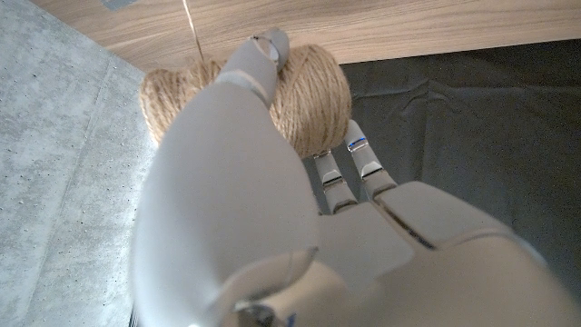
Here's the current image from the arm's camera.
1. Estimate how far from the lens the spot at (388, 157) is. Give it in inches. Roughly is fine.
14 in
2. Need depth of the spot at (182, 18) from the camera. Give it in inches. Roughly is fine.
17 in
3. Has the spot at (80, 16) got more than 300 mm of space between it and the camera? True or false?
true
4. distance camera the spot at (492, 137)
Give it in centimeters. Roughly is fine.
30 cm
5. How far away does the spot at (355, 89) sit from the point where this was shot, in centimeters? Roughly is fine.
42 cm
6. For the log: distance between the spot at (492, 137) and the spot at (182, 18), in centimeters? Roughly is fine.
61 cm
